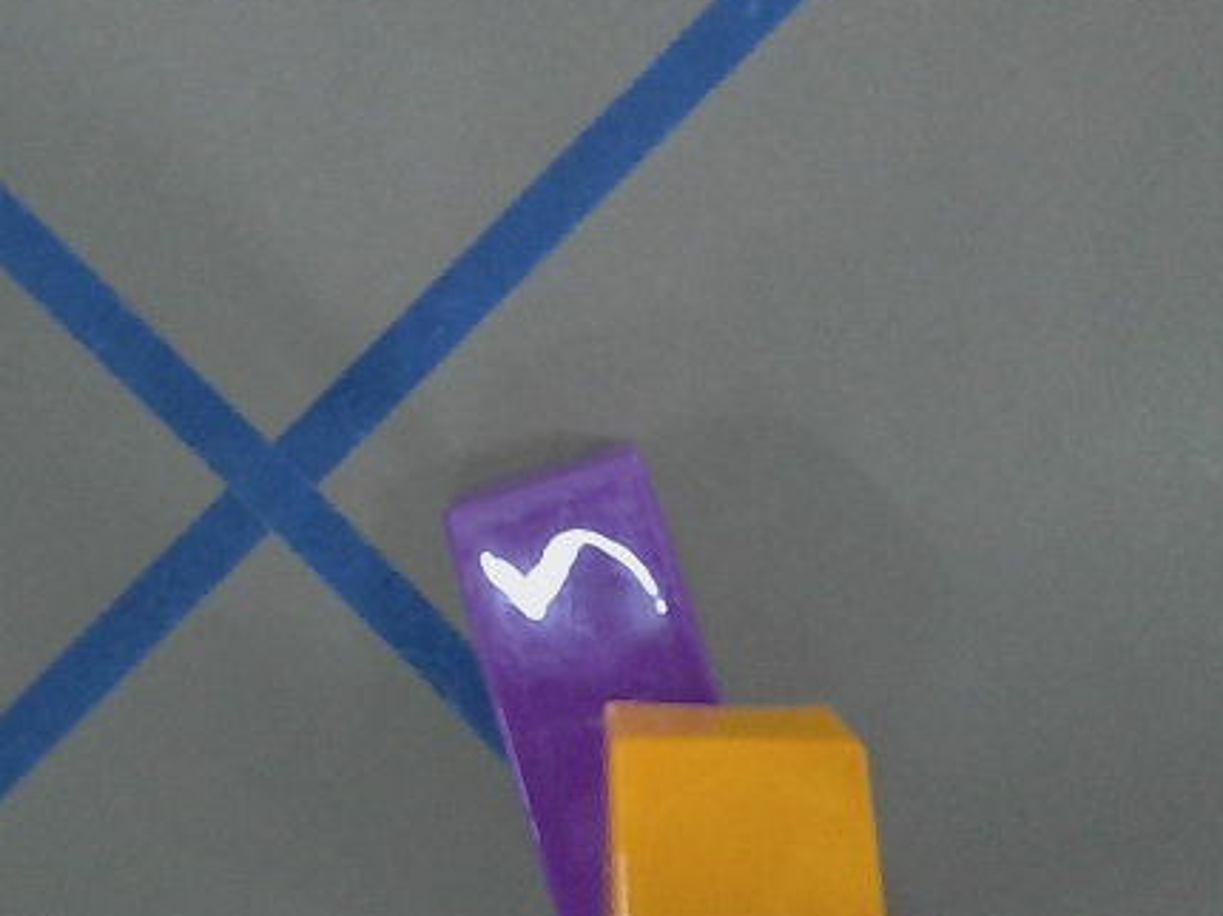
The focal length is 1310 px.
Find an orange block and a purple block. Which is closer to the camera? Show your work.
Orange block: at (746, 886), depth ≈ 14.1 cm
Purple block: at (564, 558), depth ≈ 19.0 cm
Compare the depths: 14.1 < 19.0
Answer: orange block
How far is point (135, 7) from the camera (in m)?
0.210
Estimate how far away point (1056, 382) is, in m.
0.209
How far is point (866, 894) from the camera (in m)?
0.141
